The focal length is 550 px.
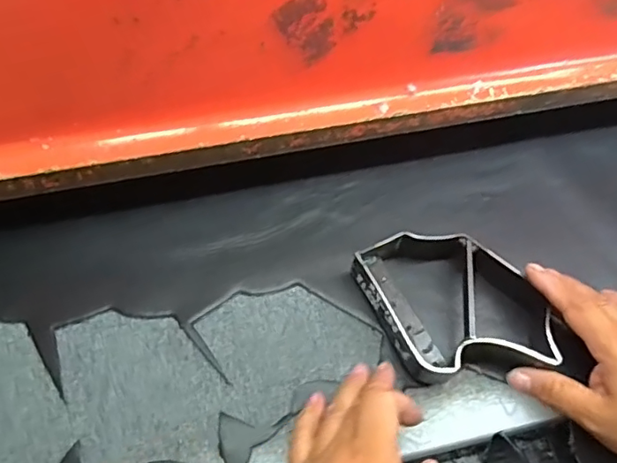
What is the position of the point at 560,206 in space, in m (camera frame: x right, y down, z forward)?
(0.217, -0.022, 0.468)

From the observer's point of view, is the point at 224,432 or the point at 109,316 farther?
the point at 109,316

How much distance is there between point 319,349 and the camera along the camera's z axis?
0.405 m

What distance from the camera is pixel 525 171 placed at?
480mm

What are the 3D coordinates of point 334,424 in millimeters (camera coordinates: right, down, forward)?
(16, 119, 339)

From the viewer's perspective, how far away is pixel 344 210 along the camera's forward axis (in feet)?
1.510

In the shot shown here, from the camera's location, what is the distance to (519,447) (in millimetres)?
401

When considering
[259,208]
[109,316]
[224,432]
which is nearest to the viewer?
[224,432]

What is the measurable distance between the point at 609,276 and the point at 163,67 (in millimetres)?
377

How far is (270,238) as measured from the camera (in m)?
0.448

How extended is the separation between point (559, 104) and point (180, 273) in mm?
342

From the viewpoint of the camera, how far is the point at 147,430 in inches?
14.64

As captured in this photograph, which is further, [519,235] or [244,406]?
[519,235]

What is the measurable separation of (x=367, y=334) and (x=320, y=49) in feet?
0.688

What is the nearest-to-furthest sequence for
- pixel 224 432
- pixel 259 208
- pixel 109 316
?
pixel 224 432, pixel 109 316, pixel 259 208

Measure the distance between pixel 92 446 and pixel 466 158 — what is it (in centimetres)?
38.2

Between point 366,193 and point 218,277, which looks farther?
point 366,193

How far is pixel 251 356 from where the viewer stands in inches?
15.77

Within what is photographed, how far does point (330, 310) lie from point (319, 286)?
2.1 cm

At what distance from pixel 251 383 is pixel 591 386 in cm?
23.1

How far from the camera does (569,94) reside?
454 millimetres

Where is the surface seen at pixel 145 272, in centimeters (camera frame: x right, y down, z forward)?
(-12.8, 3.2, 43.2)

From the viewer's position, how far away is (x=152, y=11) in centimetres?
33.5
